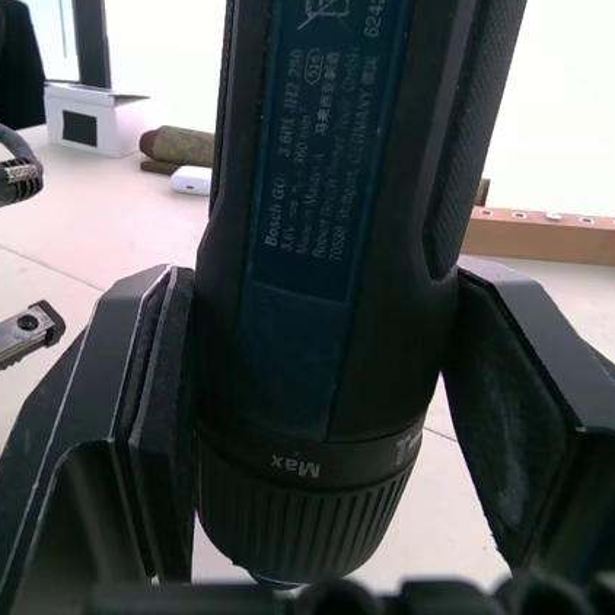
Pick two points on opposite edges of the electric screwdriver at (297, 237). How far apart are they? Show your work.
Real size ≈ 3.3 cm
Edges: (208, 228), (457, 255)
Size in pixels = √((457 - 208)² + (255 - 228)²) = 250 px
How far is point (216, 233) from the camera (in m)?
0.077
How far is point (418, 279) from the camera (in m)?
0.071
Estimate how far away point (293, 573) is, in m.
0.096
